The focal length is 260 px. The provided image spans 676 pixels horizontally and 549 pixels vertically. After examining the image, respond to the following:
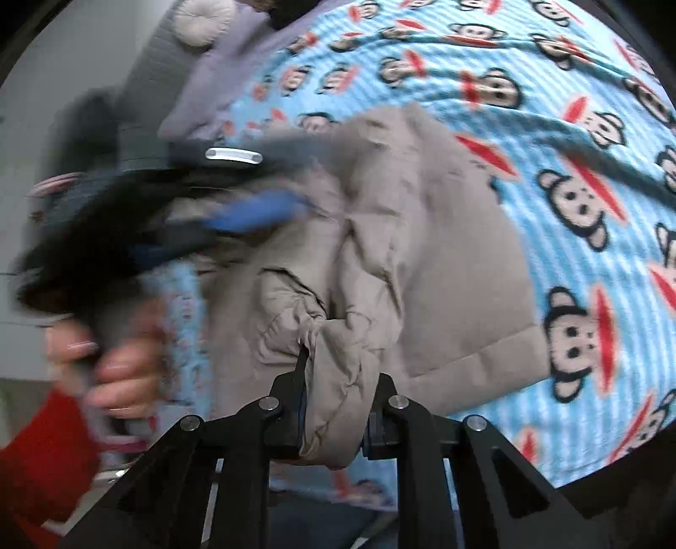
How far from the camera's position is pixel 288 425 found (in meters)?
0.072

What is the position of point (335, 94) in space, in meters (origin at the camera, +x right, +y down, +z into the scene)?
(0.006, -0.339, 0.362)

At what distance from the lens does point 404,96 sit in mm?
276

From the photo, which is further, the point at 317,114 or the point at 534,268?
the point at 317,114

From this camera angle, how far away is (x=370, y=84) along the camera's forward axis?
1.030 ft

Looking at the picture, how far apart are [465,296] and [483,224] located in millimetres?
58

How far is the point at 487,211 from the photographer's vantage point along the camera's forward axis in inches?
6.59

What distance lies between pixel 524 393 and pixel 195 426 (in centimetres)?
22.9

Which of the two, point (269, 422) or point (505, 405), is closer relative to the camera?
point (269, 422)

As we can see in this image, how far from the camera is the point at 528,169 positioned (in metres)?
0.190

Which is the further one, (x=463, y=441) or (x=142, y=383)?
(x=142, y=383)

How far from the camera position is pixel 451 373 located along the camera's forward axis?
0.517 feet

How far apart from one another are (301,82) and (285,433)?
1.945 feet

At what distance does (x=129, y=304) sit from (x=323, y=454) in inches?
5.54

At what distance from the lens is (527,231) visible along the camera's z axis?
0.631 ft

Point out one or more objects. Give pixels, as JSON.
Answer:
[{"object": "beige padded jacket", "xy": [422, 253]}, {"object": "purple sheet", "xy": [220, 85]}, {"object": "round cushion", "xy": [203, 21]}, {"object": "blue monkey-print blanket", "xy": [549, 126]}]

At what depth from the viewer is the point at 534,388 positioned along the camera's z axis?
0.512ft

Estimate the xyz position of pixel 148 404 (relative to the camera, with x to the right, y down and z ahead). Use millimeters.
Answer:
(-122, 78, 129)
